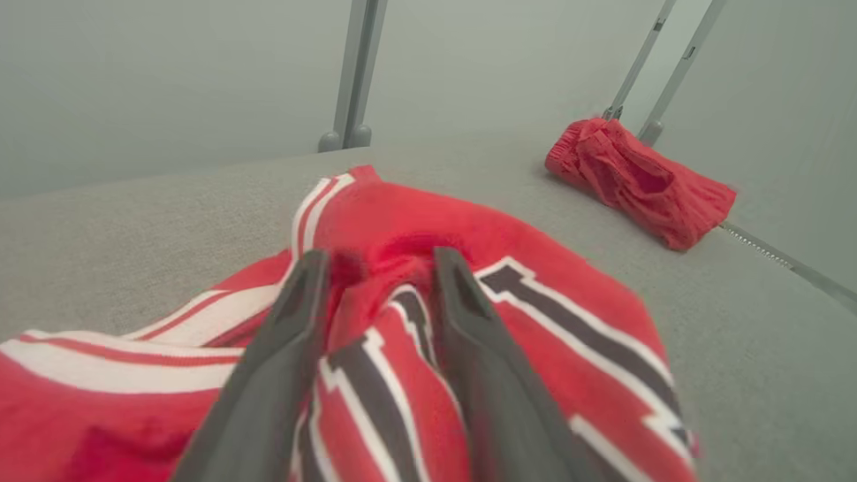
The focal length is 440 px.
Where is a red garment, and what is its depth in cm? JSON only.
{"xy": [676, 202], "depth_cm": 35.0}
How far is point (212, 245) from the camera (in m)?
0.245
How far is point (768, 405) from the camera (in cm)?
24.3
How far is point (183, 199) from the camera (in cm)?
28.5
